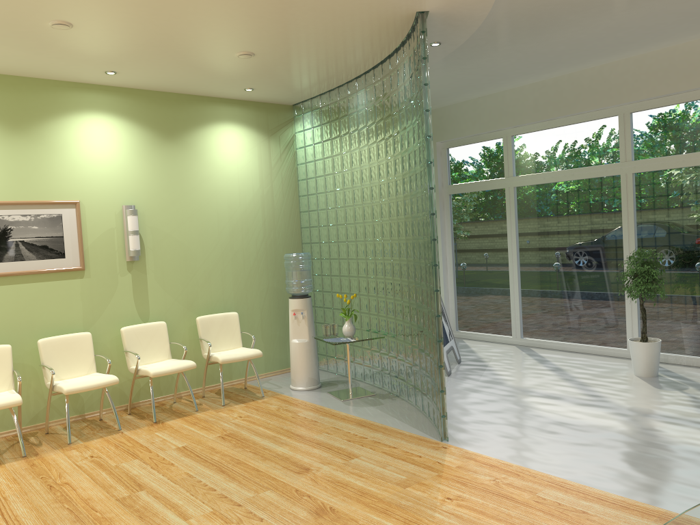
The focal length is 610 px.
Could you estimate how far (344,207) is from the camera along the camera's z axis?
22.7ft

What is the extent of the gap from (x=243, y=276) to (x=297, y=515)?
3915 millimetres

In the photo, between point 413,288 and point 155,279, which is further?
point 155,279

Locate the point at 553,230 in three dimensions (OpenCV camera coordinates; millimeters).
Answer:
(2665, -426, 7945)

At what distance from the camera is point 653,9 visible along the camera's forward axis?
17.5 feet

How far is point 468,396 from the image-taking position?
19.9 feet

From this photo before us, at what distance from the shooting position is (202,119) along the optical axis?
22.6 feet

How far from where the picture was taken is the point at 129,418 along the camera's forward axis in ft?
19.7

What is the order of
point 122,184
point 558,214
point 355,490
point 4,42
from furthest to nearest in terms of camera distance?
point 558,214
point 122,184
point 4,42
point 355,490

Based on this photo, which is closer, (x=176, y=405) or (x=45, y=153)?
(x=45, y=153)

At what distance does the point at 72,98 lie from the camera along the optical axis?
6.00 metres

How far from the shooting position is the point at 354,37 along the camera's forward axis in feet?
17.0

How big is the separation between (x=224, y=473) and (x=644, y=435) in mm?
3203

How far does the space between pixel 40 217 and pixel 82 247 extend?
470 mm

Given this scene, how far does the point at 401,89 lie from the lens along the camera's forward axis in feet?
18.2

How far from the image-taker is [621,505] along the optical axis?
3.56 m

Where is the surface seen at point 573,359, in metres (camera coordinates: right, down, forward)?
(2.73, 1.18, 7.40)

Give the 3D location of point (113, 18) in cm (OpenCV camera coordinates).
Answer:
(-172, -178, 442)

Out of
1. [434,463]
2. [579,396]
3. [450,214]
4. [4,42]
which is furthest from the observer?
[450,214]

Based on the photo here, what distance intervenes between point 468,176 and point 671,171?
9.43 feet

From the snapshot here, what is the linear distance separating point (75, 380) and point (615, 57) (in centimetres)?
661

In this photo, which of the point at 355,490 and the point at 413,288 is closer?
the point at 355,490

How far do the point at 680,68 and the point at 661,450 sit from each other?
13.9ft
